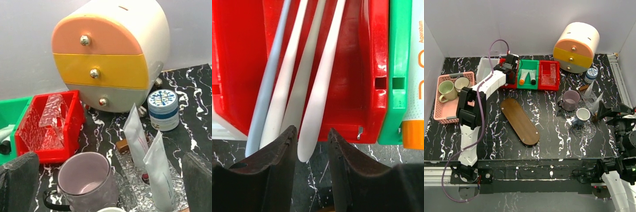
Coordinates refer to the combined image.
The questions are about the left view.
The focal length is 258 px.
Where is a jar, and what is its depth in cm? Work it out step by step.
Position in the image: (164, 109)
Endpoints: (161, 89), (165, 131)
Apparent span = sqrt((165 - 161)**2 + (131 - 89)**2) = 42 px
Actual span ~ 9.3 cm
Depth = focal length * actual span / apparent span = 258 * 9.3 / 42 = 57.1 cm
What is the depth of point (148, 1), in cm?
55.3
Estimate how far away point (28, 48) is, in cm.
71.7
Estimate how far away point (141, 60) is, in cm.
49.3
